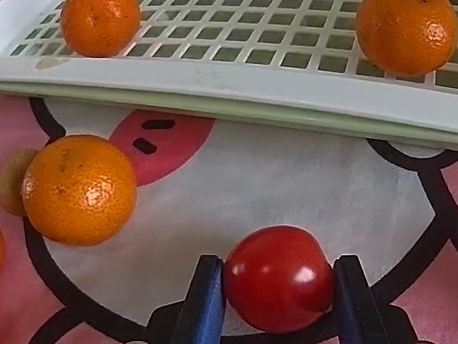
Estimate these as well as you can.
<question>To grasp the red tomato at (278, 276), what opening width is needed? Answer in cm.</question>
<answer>about 2.8 centimeters</answer>
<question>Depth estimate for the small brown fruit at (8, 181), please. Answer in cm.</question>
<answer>about 14.9 centimeters</answer>
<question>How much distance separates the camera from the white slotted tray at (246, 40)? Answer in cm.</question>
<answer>about 19.5 centimeters</answer>
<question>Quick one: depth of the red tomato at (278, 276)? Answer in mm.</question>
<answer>about 108 millimeters</answer>
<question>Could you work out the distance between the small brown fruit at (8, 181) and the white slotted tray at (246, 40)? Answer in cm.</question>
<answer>about 11.7 centimeters</answer>
